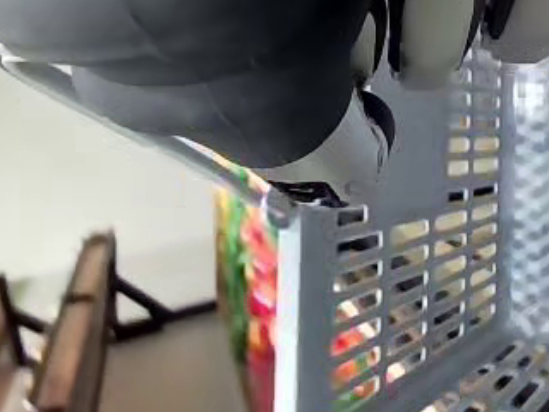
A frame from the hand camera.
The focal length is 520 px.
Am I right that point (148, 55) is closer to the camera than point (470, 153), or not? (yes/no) Yes.
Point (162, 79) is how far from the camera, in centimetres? Around 6.7 cm.
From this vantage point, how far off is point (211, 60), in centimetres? Its depth is about 6.3 cm.
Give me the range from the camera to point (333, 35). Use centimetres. Looks like 6.6 cm.
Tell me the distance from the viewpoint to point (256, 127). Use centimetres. It's roughly 7.5 cm from the lens.
